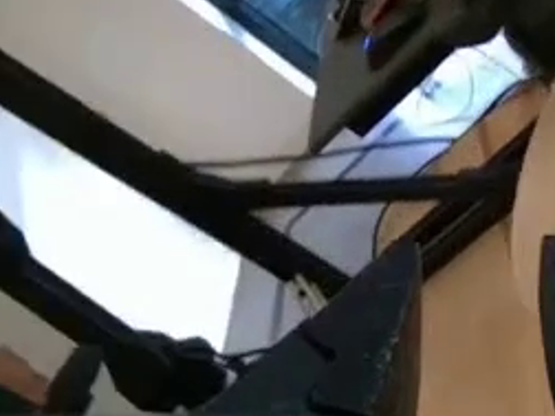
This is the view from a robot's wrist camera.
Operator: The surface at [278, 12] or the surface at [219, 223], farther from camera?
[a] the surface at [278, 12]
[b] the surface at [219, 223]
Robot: [a] the surface at [278, 12]
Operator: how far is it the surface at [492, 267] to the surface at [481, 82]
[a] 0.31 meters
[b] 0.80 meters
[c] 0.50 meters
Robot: [a] 0.31 meters
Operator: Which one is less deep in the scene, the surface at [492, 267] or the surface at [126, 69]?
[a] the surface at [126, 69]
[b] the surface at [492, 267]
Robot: [b] the surface at [492, 267]
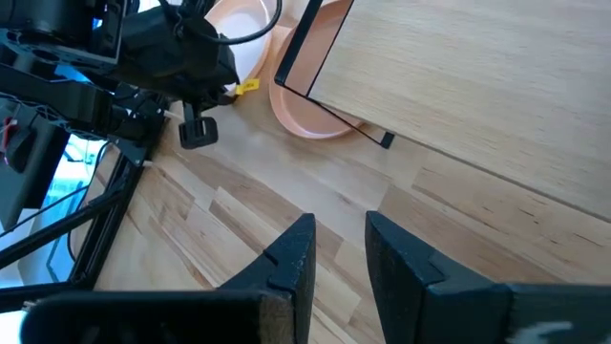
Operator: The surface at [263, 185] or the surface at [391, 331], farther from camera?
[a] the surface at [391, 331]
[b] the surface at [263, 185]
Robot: [b] the surface at [263, 185]
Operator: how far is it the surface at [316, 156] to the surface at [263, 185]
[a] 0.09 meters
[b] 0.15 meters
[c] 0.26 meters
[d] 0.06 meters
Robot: [a] 0.09 meters
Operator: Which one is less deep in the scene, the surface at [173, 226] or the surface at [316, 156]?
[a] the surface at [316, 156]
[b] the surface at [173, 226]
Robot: [a] the surface at [316, 156]
